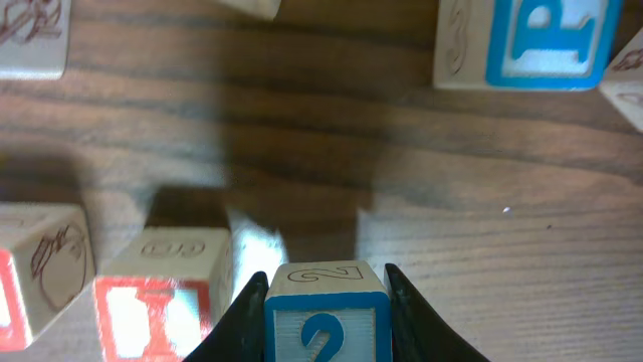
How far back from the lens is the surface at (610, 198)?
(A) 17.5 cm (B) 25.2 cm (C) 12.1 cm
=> (C) 12.1 cm
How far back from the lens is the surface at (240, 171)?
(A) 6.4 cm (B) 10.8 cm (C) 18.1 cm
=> (B) 10.8 cm
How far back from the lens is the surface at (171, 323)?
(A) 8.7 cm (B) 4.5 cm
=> (A) 8.7 cm
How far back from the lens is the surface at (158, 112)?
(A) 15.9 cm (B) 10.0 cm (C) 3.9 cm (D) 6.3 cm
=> (B) 10.0 cm
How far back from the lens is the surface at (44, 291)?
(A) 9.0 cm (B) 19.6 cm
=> (A) 9.0 cm
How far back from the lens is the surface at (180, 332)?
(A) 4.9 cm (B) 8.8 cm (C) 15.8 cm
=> (B) 8.8 cm
